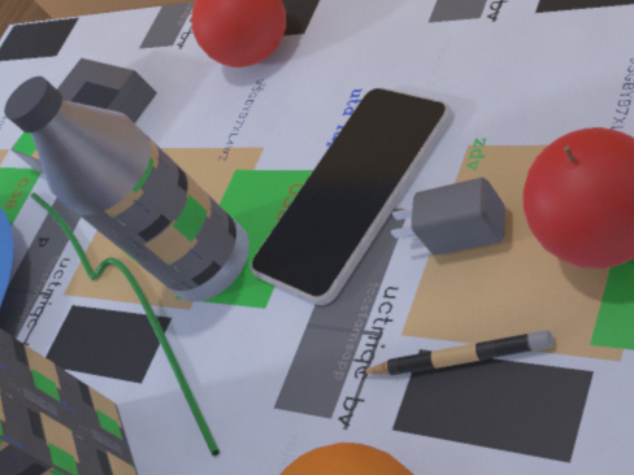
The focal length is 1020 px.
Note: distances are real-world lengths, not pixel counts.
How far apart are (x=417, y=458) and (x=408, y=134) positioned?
0.707 ft

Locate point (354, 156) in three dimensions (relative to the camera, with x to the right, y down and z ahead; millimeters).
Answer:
(24, -53, 661)

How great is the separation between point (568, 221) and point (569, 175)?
22mm

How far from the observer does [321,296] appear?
0.610m

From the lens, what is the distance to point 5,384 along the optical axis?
1.809 feet

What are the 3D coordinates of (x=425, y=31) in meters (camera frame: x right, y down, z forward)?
(0.075, -0.143, 0.705)

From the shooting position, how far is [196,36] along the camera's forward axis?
0.759 meters

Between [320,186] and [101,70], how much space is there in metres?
0.270

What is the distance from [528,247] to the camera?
56.2 centimetres

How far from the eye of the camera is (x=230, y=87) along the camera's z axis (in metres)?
0.786

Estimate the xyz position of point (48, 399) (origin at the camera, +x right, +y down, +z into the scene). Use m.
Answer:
(-0.151, 0.091, 0.583)

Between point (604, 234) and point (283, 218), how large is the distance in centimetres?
23.9

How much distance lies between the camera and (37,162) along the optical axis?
82.7 centimetres

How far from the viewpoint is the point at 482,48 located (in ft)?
2.186

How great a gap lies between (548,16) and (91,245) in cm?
36.9

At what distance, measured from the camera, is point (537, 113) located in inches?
24.06

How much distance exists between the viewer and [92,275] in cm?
73.8
